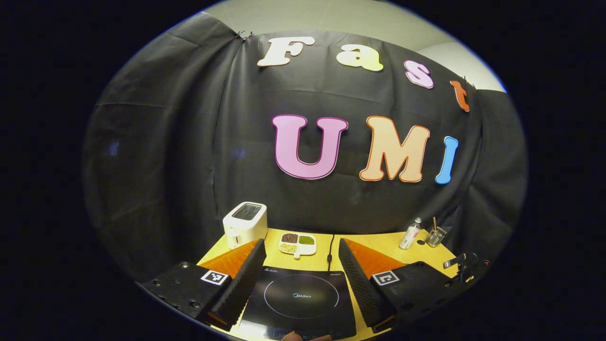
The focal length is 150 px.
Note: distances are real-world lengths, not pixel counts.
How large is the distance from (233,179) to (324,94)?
614 millimetres

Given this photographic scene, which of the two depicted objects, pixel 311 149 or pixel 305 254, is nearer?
pixel 305 254

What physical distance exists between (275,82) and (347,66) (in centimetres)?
34.3

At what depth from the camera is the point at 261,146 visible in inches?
25.51

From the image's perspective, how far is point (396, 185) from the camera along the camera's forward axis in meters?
0.61

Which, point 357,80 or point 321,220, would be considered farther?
point 321,220

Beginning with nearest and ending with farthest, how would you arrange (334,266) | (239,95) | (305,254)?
(334,266)
(305,254)
(239,95)

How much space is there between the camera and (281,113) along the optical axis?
1.964ft

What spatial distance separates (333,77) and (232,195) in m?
0.80

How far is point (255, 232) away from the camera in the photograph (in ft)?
1.59

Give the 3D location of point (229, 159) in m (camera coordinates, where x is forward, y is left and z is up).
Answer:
(0.660, 0.356, 0.075)

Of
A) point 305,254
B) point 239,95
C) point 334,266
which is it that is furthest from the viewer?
point 239,95

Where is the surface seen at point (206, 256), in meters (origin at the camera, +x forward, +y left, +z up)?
(0.390, 0.358, -0.349)

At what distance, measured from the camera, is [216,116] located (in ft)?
1.99

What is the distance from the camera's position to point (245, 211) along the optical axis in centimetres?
54.2

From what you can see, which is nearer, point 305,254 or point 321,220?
point 305,254

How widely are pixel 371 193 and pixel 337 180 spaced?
18.1 cm

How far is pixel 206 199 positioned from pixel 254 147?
0.40 meters

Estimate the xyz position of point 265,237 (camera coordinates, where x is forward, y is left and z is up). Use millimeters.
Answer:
(605, 171, -329)

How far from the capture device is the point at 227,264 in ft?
0.26

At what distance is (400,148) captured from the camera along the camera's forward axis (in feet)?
1.83

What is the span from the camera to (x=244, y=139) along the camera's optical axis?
25.52 inches

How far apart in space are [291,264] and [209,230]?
531 mm
